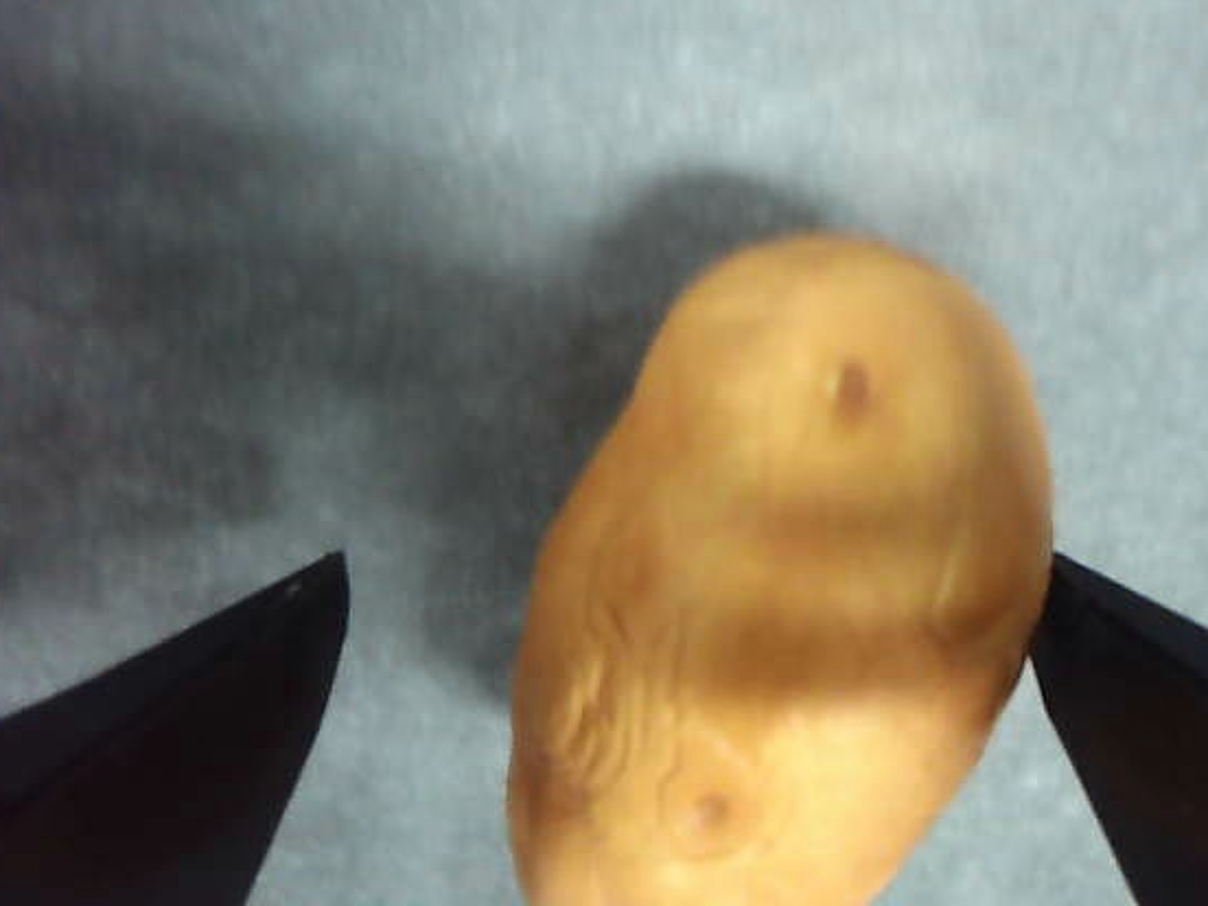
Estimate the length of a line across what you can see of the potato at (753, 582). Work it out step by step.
Real span ≈ 5.7 cm
Edge pixels: (545, 541), (1028, 637)
Span in pixels = √((1028 - 545)² + (637 - 541)²) = 492 px
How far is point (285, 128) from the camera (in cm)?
14.3
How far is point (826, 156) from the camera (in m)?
0.147
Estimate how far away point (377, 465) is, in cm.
15.6
